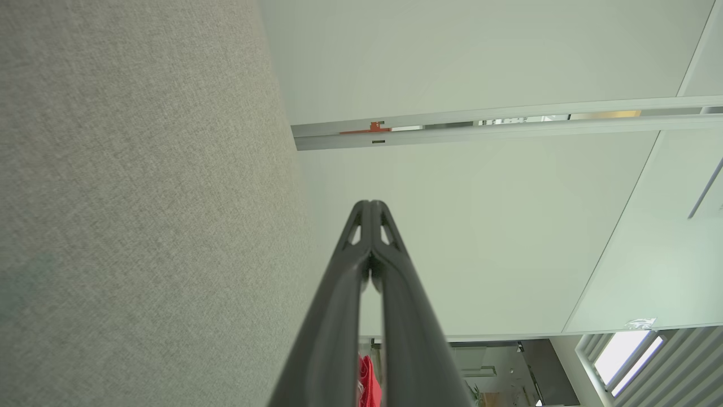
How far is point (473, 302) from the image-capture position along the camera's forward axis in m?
1.089

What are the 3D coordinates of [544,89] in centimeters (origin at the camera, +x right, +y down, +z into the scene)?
(43.9, -25.3, 64.8)

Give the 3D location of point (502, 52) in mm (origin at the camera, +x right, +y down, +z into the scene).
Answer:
(321, -323, 614)

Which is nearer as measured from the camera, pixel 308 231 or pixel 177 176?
pixel 177 176

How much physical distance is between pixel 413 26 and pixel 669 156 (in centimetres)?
78.9

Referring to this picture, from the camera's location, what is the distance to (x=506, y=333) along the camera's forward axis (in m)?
1.176

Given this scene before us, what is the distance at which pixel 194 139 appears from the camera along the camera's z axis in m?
0.206

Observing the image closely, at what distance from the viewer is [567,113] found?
0.669m

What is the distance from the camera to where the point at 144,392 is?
15.8 centimetres

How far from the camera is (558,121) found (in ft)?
2.253

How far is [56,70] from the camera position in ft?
0.394

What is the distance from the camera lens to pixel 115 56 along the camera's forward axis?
0.148 metres

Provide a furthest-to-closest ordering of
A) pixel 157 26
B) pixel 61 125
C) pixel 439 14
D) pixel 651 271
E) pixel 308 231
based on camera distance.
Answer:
pixel 651 271 > pixel 439 14 > pixel 308 231 > pixel 157 26 > pixel 61 125

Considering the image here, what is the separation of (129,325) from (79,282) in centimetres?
4.0

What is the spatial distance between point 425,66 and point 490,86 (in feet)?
0.543

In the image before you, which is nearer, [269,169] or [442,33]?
[269,169]

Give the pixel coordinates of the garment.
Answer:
(367, 383)

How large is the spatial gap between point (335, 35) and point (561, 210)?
811mm
